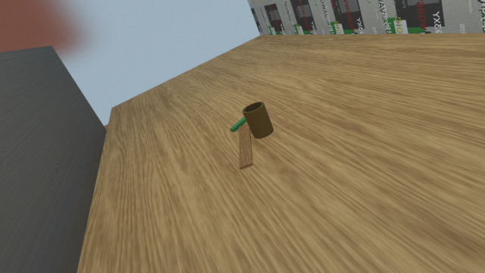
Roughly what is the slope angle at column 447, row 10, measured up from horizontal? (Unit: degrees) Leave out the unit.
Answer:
90
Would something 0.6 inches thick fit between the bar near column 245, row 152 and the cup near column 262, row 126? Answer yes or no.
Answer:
No.
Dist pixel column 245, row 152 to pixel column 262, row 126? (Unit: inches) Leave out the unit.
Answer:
3.1
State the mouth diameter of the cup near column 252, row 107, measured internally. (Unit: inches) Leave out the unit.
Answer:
1.8
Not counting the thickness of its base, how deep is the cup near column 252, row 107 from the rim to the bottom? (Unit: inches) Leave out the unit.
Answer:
2.6
